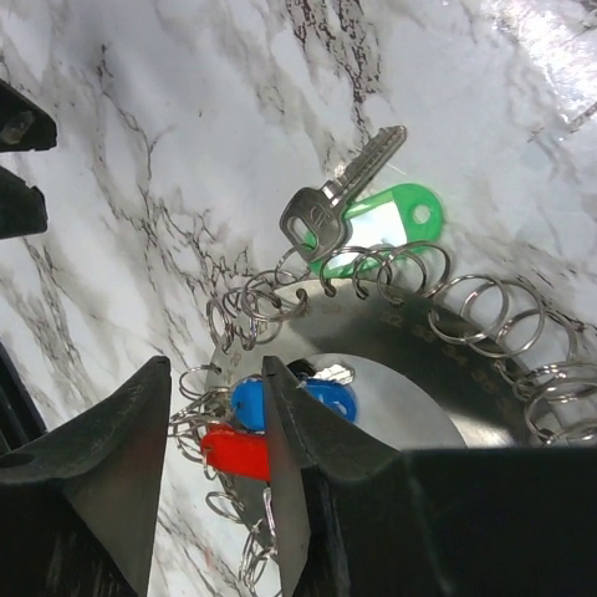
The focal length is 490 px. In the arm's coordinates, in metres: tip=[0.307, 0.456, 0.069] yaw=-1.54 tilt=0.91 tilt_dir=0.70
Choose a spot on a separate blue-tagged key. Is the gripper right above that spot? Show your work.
Separate blue-tagged key: at (337, 397)
Spot straight below the gripper: (298, 331)
Gap right in the picture ~ 0.018 m
Gap up in the picture ~ -0.022 m
Picture right, in the arm's axes = (cos(yaw), sin(yaw)) = (cos(-1.54), sin(-1.54)) = (0.031, -1.000)
Picture up, in the arm's axes = (-sin(yaw), cos(yaw)) = (1.000, 0.031)
Move = gap right * picture right + gap up * picture up = 0.018 * (0.031, -1.000) + (-0.022) * (1.000, 0.031) = (-0.021, -0.019) m
Target = tip + move = (0.307, 0.456) + (-0.021, -0.019) = (0.286, 0.437) m
Distance to move = sqrt((-0.021)**2 + (-0.019)**2) = 0.028 m
Lined up (within 0.02 m)? 0.028 >= 0.02, so no
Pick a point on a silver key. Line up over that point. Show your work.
Silver key: at (319, 208)
Spot straight below the gripper: (298, 331)
Gap right in the picture ~ 0.008 m
Gap up in the picture ~ 0.046 m
Picture right, in the arm's axes = (cos(yaw), sin(yaw)) = (cos(-1.54), sin(-1.54)) = (0.031, -1.000)
Picture up, in the arm's axes = (-sin(yaw), cos(yaw)) = (1.000, 0.031)
Move = gap right * picture right + gap up * picture up = 0.008 * (0.031, -1.000) + 0.046 * (1.000, 0.031) = (0.046, -0.007) m
Target = tip + move = (0.307, 0.456) + (0.046, -0.007) = (0.353, 0.449) m
Distance to move = sqrt(0.046**2 + (-0.007)**2) = 0.047 m
Lined up before moving (within 0.02 m)? 0.047 >= 0.02, so no
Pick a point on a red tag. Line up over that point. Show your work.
Red tag: at (235, 453)
Spot straight below the gripper: (298, 331)
Gap right in the picture ~ -0.021 m
Gap up in the picture ~ -0.051 m
Picture right, in the arm's axes = (cos(yaw), sin(yaw)) = (cos(-1.54), sin(-1.54)) = (0.031, -1.000)
Picture up, in the arm's axes = (-sin(yaw), cos(yaw)) = (1.000, 0.031)
Move = gap right * picture right + gap up * picture up = -0.021 * (0.031, -1.000) + (-0.051) * (1.000, 0.031) = (-0.052, 0.019) m
Target = tip + move = (0.307, 0.456) + (-0.052, 0.019) = (0.255, 0.475) m
Distance to move = sqrt((-0.052)**2 + 0.019**2) = 0.055 m
Lined up before moving (within 0.02 m)? 0.055 >= 0.02, so no
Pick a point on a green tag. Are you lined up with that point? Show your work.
Green tag: at (403, 214)
Spot straight below the gripper: (298, 331)
Gap right in the picture ~ 0.038 m
Gap up in the picture ~ 0.045 m
Picture right, in the arm's axes = (cos(yaw), sin(yaw)) = (cos(-1.54), sin(-1.54)) = (0.031, -1.000)
Picture up, in the arm's axes = (-sin(yaw), cos(yaw)) = (1.000, 0.031)
Move = gap right * picture right + gap up * picture up = 0.038 * (0.031, -1.000) + 0.045 * (1.000, 0.031) = (0.046, -0.037) m
Target = tip + move = (0.307, 0.456) + (0.046, -0.037) = (0.353, 0.419) m
Distance to move = sqrt(0.046**2 + (-0.037)**2) = 0.059 m
Lined up (within 0.02 m)? 0.059 >= 0.02, so no
